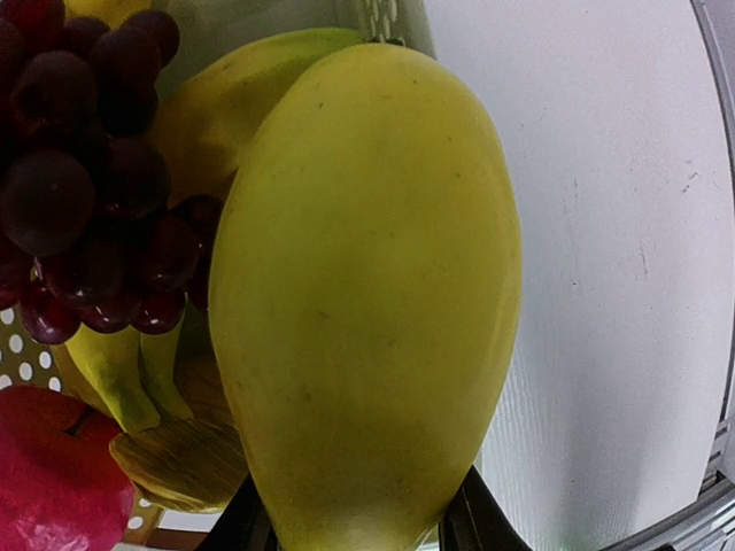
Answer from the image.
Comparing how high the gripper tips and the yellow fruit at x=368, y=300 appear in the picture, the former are lower.
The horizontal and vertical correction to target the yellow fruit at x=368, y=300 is 0.2 cm to the right and 5.5 cm up.
